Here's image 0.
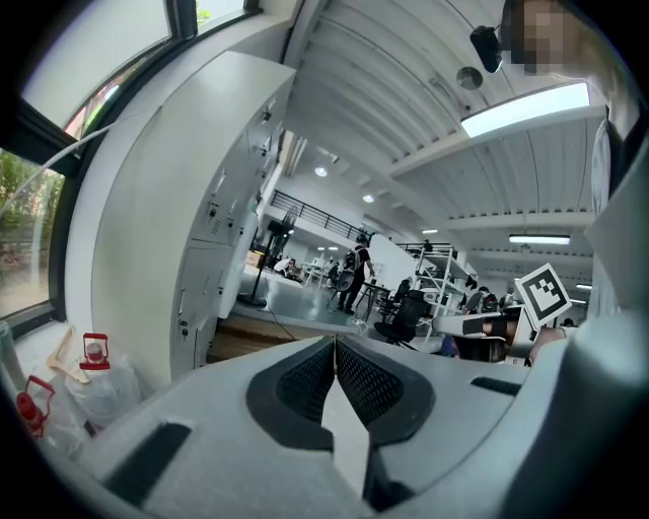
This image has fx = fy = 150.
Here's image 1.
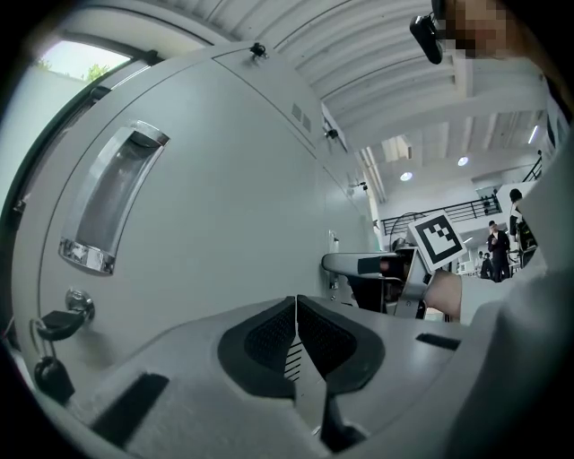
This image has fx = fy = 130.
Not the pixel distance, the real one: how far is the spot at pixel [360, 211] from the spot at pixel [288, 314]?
0.50 meters
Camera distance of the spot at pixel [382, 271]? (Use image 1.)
0.15 meters
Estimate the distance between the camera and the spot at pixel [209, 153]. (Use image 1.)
0.10 meters
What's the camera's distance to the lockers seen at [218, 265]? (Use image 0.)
0.81 meters
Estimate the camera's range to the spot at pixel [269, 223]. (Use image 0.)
1.89 meters
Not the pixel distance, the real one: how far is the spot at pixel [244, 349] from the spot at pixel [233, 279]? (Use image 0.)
0.65 meters
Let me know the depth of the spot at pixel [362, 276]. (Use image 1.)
0.16 meters
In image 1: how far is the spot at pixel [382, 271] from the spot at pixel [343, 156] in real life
0.45 meters
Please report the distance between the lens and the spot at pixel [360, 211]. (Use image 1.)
0.49 meters
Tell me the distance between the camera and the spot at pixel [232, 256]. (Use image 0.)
1.15 meters
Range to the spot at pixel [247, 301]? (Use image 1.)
0.11 meters
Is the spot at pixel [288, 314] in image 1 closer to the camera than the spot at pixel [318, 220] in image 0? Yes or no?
yes
